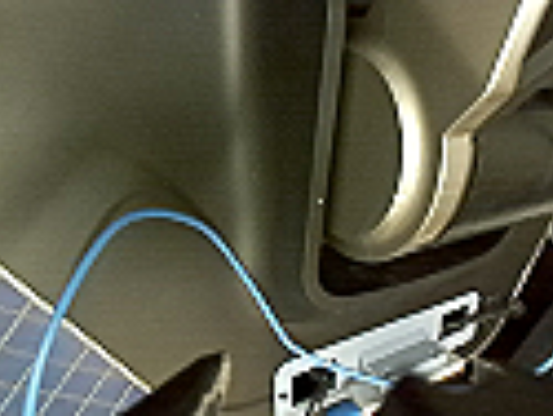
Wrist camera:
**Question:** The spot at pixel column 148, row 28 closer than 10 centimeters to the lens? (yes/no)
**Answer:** No.

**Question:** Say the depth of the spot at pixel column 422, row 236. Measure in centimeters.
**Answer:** Maybe 18.9 centimeters.

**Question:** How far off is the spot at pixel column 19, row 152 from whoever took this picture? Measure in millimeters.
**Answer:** It's 173 millimeters away.

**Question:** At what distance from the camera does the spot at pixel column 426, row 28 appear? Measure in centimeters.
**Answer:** It's roughly 16.5 centimeters from the lens.

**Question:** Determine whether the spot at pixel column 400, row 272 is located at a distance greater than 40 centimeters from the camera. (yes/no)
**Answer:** No.

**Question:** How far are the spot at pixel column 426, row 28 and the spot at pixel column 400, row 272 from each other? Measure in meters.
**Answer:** Roughly 0.179 meters in a straight line.

